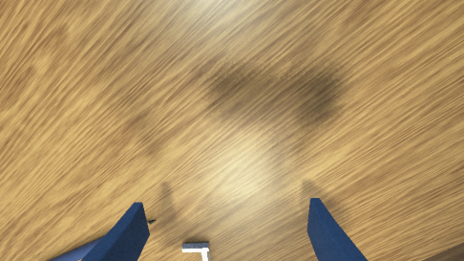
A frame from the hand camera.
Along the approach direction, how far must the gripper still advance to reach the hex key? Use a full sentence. Ignoring sideways offset, the hex key is ahead of the fingertips along the gripper's pointing direction by 3.5 cm.
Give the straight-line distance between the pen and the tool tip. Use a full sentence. The straight-line distance between the gripper tips and the pen is 15.4 cm.
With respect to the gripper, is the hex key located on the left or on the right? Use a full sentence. To reach the hex key, the hand has to go left.
